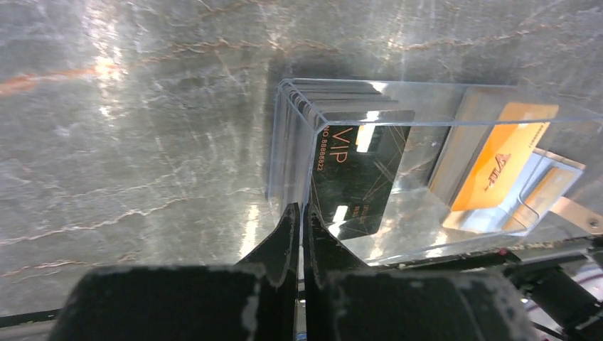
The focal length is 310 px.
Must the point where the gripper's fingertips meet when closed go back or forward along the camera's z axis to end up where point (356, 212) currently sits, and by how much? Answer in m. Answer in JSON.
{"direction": "forward", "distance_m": 0.038}

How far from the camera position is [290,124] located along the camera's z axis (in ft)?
0.552

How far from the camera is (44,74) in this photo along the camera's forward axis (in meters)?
0.133

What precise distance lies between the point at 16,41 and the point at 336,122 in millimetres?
134

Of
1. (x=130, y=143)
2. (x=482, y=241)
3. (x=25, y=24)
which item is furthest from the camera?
(x=482, y=241)

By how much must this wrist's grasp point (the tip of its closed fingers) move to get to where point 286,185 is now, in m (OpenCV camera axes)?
(-0.010, -0.010, 0.038)

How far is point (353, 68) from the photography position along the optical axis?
0.181 meters

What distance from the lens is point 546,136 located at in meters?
0.286

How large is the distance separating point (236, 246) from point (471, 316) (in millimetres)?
213

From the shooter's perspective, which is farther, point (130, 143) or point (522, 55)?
point (522, 55)

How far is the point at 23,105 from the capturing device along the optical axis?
13.6cm

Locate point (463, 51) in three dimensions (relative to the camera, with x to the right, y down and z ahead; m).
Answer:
(0.104, -0.079, 0.201)

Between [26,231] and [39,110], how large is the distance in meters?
0.074

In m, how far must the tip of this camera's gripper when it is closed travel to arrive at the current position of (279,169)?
0.054

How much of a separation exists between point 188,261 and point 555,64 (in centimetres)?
31.7

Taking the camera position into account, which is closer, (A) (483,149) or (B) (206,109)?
(B) (206,109)

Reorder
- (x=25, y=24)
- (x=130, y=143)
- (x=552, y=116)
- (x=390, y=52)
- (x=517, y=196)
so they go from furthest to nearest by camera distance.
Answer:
(x=517, y=196), (x=552, y=116), (x=390, y=52), (x=130, y=143), (x=25, y=24)

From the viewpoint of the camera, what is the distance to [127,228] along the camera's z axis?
189mm

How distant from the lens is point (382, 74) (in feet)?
0.624

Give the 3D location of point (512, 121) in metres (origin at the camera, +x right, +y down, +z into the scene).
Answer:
(0.128, -0.031, 0.190)

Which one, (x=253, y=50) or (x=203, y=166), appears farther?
(x=203, y=166)

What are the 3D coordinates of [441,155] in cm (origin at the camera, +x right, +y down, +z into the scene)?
(10.8, -1.3, 24.6)

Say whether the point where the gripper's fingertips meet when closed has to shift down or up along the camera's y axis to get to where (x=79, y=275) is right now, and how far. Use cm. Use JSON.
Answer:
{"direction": "down", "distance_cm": 4.9}

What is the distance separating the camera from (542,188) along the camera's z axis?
317mm

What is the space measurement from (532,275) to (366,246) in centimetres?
33.5

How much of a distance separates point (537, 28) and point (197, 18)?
22.4 centimetres

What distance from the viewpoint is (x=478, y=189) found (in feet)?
0.759
